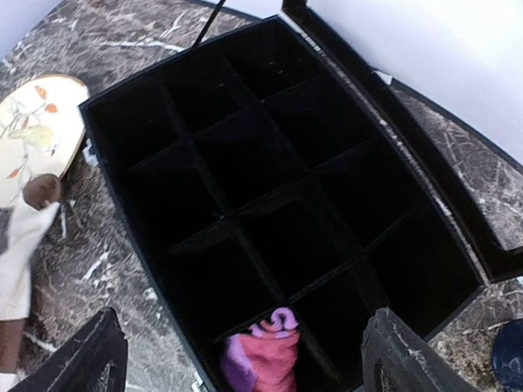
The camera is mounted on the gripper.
Question: If something struck the round beige plate at <31, 134> on its right as seen in the photo, would the round beige plate at <31, 134> move toward the edge or the middle of the frame?
Answer: The edge.

Question: Suppose the picture is rotated 270 degrees clockwise. Is the round beige plate at <31, 134> then in the bottom or top half?
Answer: Bottom.

